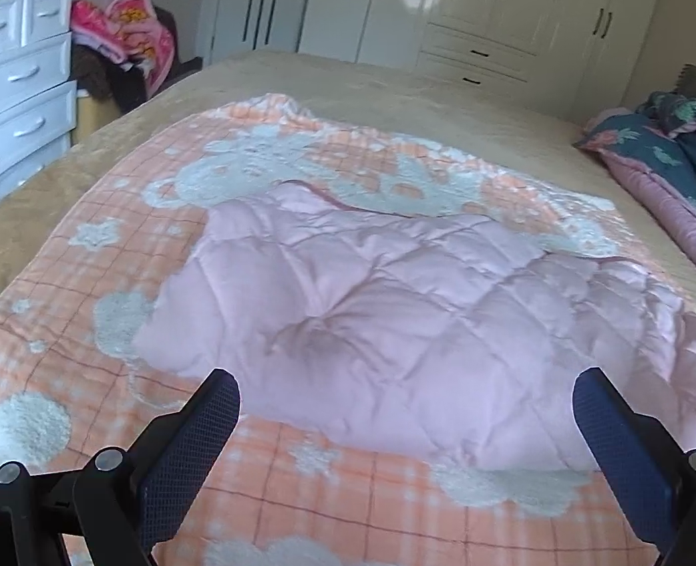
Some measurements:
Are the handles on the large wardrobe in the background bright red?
No, they are dark.
How do the spot at pixel x=327, y=3 and the large pink quilted garment @ x=431, y=305 compare, which is closer to the camera? Answer in a sentence.
I'd say the large pink quilted garment @ x=431, y=305.
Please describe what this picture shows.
A pink quilted item lies on an orange checked blanket spread over a bed, with two dark gripper fingers in the foreground and pale cabinets in the background.
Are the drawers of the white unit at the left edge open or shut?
They are shut.
